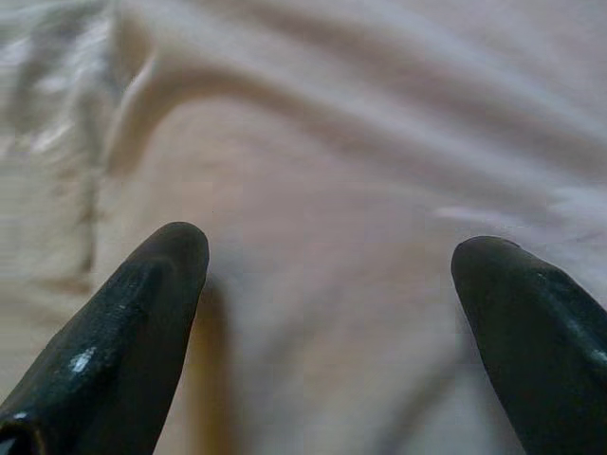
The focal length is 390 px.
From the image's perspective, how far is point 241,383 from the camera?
0.10 meters

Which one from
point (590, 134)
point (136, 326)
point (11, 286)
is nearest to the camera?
point (136, 326)

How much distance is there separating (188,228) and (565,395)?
8.4 cm

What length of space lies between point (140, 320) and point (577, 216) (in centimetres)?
12.3

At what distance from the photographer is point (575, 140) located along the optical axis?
0.12m

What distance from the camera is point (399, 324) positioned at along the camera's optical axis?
10.6cm

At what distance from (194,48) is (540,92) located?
0.390 ft

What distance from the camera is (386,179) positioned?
11.7 centimetres

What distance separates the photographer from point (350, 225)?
0.12m

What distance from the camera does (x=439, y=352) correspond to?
0.10 metres

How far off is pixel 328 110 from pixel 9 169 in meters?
0.17

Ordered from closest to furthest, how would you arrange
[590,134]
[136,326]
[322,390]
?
1. [136,326]
2. [322,390]
3. [590,134]

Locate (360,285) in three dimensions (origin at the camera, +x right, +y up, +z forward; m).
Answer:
(0.016, -0.016, 0.110)

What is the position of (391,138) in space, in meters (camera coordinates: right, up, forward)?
(0.026, 0.028, 0.117)

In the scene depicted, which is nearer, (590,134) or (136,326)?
(136,326)

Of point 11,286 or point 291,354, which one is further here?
point 11,286

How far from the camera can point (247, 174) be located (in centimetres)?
12.3

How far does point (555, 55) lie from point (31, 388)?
0.17 metres

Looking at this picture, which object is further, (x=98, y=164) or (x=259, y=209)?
(x=98, y=164)

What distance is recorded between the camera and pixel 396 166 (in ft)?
0.38

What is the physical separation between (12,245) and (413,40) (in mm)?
191

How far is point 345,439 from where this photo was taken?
97 millimetres

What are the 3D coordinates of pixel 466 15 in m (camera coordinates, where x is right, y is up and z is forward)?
(0.057, 0.076, 0.132)
